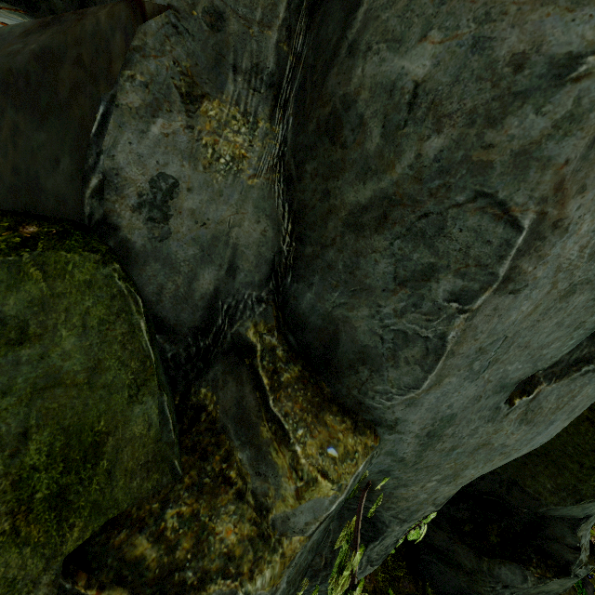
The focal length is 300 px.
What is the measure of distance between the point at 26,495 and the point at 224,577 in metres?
0.86

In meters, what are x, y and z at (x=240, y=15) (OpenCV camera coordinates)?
(-0.29, -1.42, 1.50)

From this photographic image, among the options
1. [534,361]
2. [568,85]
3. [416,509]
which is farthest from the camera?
[416,509]

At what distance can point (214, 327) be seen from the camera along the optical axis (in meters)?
1.62

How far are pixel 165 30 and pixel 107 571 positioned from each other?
2324mm

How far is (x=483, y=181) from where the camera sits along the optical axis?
1.10 m

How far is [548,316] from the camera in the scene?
1.53m

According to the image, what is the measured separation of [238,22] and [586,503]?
236 inches

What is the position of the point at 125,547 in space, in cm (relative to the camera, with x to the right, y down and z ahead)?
(-71, 103, 123)

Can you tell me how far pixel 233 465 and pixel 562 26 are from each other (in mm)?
2154

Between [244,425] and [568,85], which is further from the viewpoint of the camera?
[244,425]

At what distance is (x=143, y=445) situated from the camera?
136 centimetres

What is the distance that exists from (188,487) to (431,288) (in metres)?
1.51

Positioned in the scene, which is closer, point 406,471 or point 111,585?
point 111,585

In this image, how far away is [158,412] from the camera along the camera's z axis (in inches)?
55.2

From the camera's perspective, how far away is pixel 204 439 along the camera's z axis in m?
1.62

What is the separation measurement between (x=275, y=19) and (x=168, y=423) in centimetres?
212

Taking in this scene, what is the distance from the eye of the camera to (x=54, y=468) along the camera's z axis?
1185 millimetres

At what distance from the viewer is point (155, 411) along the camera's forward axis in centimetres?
140

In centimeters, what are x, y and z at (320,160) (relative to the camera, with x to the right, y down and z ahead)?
(11, -66, 143)

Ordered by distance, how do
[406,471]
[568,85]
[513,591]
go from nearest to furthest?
[568,85] → [406,471] → [513,591]

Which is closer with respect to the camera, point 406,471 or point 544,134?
point 544,134

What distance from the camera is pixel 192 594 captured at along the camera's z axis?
1213mm
